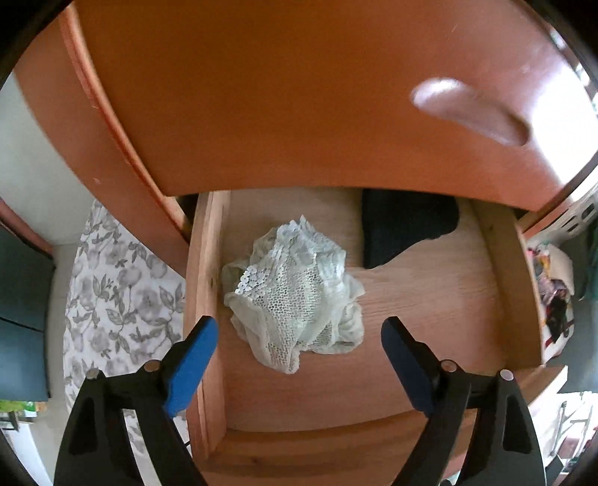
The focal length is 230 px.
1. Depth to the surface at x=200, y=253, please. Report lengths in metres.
The distance between the lens and the surface at x=200, y=253 is 0.155 m.
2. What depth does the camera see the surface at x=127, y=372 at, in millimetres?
The estimated depth of the surface at x=127, y=372 from the camera is 305 mm.
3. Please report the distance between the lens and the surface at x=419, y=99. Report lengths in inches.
Relative to the camera, the surface at x=419, y=99 sits at a depth of 3.0 in.
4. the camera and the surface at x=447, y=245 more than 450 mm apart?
no
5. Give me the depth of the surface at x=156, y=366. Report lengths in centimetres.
In camera coordinates, the surface at x=156, y=366 has a depth of 6.7 cm.
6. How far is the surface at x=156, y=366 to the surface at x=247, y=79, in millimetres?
Measured in 3D, the distance from the surface at x=156, y=366 to the surface at x=247, y=79 is 116 mm.
